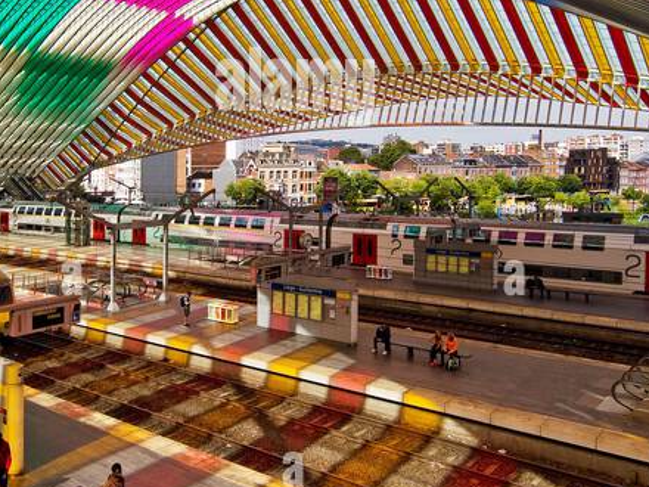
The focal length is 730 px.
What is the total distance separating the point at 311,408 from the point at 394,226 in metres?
19.2

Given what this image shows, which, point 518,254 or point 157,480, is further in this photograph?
point 518,254

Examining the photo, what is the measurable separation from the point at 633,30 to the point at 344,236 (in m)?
16.9

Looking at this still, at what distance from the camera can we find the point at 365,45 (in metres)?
48.8

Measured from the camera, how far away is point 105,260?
107 feet

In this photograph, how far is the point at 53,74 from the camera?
4541cm

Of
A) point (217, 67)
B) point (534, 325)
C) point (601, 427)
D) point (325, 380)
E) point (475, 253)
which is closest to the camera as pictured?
point (601, 427)

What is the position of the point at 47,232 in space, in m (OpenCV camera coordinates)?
(-16.06, -0.81, 41.44)

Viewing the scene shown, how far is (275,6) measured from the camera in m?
48.4

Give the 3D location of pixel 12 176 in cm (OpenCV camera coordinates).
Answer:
(-2470, -548, 5593)

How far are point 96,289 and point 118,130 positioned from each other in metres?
34.0

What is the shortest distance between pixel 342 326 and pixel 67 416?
8.20 m

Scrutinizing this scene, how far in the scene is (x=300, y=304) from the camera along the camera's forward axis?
70.9 feet

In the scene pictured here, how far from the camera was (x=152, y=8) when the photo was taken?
150 ft

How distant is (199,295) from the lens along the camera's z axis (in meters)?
29.6

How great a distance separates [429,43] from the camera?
46.4m

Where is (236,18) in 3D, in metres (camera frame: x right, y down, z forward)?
(-6.42, -16.32, 50.39)

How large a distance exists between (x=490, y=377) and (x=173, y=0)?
121 ft

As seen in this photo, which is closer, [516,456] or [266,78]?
[516,456]

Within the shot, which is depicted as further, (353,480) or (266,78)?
(266,78)

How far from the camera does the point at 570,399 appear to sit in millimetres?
16286

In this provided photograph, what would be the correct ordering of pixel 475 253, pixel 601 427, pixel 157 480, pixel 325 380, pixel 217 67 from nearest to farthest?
pixel 157 480, pixel 601 427, pixel 325 380, pixel 475 253, pixel 217 67

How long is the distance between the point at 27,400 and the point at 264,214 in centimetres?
2100
